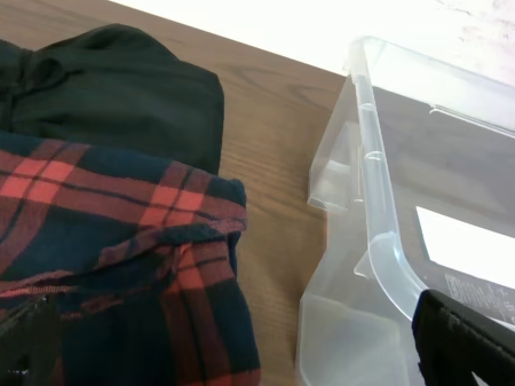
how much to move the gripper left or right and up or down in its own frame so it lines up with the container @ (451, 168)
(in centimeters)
22.9 right and 8.6 down
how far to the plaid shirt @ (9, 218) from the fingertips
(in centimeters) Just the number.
16.4
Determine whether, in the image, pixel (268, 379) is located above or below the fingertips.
below
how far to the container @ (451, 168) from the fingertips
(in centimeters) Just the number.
37.1
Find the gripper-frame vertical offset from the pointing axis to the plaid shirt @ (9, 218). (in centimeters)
3.7 down
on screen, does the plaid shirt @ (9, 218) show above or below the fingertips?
above
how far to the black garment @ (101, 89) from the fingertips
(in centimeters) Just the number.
26.2
